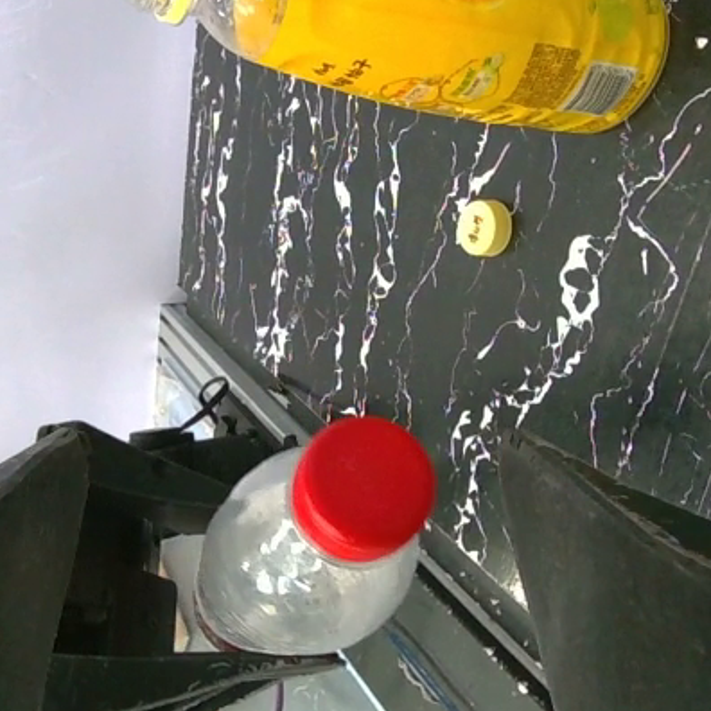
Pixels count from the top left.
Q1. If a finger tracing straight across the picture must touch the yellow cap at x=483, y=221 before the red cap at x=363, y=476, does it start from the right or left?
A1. Right

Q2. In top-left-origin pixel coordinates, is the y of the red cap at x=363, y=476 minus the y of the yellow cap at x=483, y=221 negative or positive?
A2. Positive

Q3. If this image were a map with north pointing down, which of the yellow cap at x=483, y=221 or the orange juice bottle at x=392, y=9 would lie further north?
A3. The yellow cap

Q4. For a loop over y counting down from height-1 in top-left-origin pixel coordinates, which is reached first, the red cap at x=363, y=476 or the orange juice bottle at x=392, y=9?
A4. The red cap

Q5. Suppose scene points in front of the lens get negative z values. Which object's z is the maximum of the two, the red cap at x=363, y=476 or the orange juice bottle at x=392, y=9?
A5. The red cap

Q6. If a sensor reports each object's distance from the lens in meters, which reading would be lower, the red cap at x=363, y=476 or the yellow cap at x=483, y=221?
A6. The red cap

